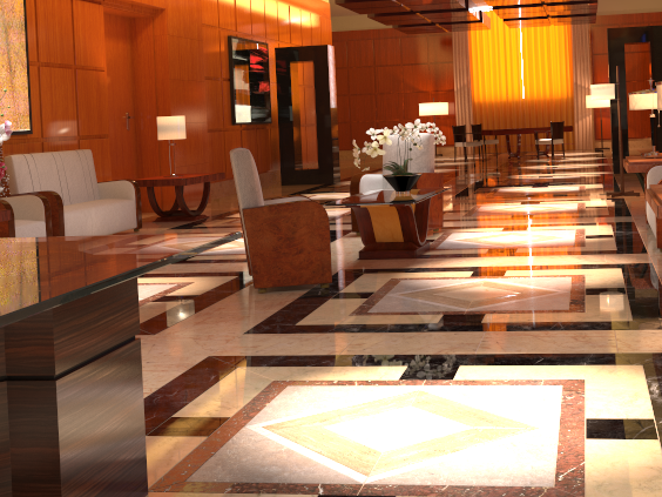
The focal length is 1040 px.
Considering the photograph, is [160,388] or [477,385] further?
[160,388]

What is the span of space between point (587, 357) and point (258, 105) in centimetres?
1394

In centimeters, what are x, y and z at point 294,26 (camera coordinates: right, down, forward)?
(-75, -441, 2052)

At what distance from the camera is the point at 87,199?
11313 mm

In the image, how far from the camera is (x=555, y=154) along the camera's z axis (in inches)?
1043

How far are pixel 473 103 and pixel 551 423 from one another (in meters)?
26.1

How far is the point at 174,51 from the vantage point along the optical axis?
14230 mm

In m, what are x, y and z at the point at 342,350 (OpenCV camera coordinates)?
(0.06, 0.49, 5.18)

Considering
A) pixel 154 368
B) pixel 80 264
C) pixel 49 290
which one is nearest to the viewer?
pixel 49 290

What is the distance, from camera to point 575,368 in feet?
14.9

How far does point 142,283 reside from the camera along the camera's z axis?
7795mm

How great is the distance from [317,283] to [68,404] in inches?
166

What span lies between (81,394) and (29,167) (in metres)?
7.81

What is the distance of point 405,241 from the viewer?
8.46 metres

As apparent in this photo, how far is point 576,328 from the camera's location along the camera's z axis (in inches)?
211

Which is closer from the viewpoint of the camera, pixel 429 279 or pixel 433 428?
pixel 433 428

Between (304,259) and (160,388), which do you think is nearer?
(160,388)

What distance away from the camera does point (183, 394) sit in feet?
14.9

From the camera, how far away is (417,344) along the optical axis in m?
5.20

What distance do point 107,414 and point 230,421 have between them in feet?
3.45

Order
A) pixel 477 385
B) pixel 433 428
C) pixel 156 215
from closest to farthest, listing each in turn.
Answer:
pixel 433 428, pixel 477 385, pixel 156 215

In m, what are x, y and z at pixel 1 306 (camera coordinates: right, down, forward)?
(-0.73, 0.12, 2.40)

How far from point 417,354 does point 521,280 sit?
216cm
